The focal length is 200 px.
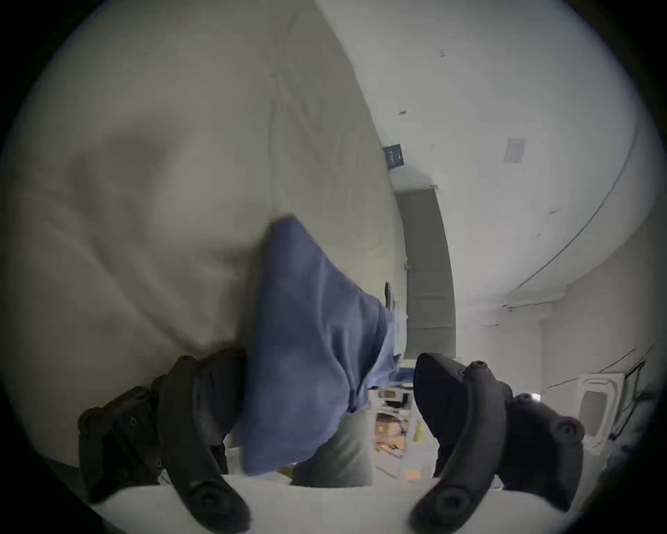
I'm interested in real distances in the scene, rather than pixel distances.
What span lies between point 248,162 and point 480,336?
638.3 cm

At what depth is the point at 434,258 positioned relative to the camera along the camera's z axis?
1.034 meters

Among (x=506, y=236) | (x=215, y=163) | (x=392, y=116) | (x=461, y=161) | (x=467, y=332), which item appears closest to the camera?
(x=215, y=163)

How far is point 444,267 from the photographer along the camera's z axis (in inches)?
39.23

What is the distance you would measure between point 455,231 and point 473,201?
0.467 metres

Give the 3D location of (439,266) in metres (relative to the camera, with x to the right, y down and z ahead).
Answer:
(0.591, -0.008, 1.005)

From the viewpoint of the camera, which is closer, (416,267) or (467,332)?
(416,267)

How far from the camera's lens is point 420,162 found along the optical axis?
113.5cm

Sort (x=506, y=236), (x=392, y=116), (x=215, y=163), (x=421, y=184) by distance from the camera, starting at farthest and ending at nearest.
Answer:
(x=506, y=236) → (x=421, y=184) → (x=392, y=116) → (x=215, y=163)

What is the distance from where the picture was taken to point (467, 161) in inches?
40.31

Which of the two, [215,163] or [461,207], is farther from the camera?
[461,207]

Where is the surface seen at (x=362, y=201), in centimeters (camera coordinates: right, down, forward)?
(5.5, -12.8, 36.7)

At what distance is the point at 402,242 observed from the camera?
3.317ft

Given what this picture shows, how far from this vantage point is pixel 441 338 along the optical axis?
2.822 feet

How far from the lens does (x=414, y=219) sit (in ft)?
3.833

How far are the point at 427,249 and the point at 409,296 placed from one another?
0.303 metres

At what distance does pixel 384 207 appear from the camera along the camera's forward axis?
648 mm

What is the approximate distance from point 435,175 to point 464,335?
16.976 feet

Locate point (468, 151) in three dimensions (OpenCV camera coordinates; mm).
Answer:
(884, -769, 951)

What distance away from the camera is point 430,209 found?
1.167m

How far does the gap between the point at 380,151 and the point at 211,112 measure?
3.457ft

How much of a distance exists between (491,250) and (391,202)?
2.059 meters

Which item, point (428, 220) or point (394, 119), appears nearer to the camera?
point (394, 119)
